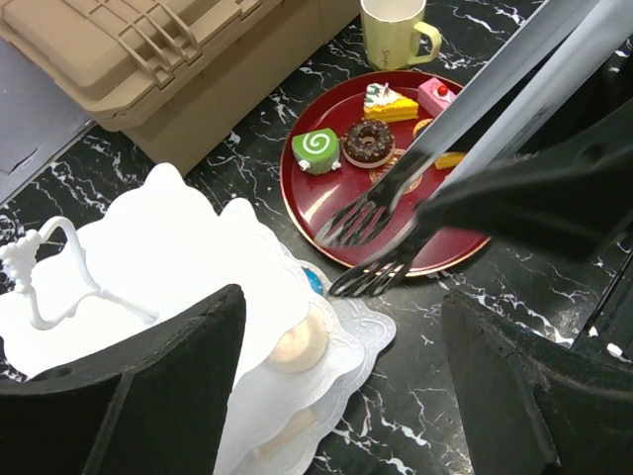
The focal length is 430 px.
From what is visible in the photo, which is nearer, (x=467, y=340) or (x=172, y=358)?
(x=172, y=358)

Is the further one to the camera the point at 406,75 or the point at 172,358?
the point at 406,75

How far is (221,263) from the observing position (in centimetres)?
27.1

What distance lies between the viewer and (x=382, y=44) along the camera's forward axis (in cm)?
55.9

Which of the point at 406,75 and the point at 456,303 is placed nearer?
the point at 456,303

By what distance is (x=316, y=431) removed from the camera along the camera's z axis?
0.450 meters

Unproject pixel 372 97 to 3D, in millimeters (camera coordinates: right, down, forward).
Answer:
(76, -187, 570)

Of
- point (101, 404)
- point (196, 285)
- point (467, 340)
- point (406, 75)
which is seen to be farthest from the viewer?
point (406, 75)

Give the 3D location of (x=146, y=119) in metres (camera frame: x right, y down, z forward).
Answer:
(-0.175, -0.122, 0.456)

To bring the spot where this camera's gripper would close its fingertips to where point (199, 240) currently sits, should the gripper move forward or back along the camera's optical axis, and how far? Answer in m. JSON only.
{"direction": "forward", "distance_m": 0.129}

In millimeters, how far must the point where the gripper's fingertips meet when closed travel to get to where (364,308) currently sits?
354

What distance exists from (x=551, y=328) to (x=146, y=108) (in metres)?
0.500

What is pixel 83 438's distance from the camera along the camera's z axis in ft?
0.200

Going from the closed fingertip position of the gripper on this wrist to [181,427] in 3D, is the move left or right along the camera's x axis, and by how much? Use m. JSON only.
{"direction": "left", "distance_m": 0.038}

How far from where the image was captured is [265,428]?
338 millimetres

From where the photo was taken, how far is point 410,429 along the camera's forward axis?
45.2cm

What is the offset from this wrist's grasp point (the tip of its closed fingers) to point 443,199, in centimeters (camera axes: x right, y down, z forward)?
(4.7, -3.6, 3.5)

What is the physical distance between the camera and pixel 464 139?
0.214m

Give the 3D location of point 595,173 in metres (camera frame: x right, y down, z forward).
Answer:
(0.100, -0.023, 0.145)

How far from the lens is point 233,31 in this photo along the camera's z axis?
0.472 metres

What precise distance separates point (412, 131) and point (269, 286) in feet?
1.320

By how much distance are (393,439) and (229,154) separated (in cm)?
42.3

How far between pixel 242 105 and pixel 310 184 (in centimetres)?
14.8

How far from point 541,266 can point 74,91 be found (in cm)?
54.2

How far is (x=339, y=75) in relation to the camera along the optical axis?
0.641 meters

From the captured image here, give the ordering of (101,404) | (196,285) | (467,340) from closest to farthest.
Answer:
(101,404) < (467,340) < (196,285)

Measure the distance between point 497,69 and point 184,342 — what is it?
17.0 cm
